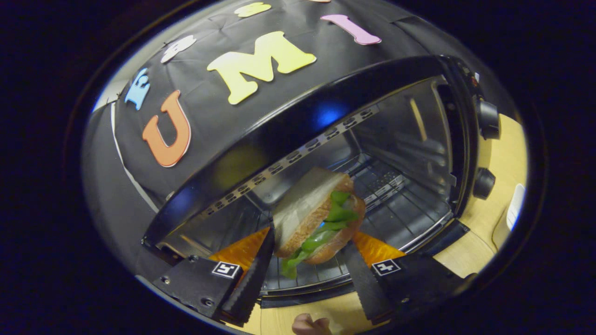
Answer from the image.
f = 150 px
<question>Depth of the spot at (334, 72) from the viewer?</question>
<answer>436 millimetres</answer>
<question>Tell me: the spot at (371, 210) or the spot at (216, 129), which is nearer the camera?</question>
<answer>the spot at (371, 210)</answer>
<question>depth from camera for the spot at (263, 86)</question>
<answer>437 millimetres</answer>
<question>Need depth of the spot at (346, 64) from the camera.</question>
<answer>423 millimetres</answer>
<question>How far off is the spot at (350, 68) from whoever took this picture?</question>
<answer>428 millimetres</answer>
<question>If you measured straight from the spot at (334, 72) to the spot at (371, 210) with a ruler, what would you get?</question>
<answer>541 millimetres</answer>
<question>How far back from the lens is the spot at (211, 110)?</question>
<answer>439 millimetres</answer>
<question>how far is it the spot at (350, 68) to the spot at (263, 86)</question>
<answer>344 millimetres</answer>
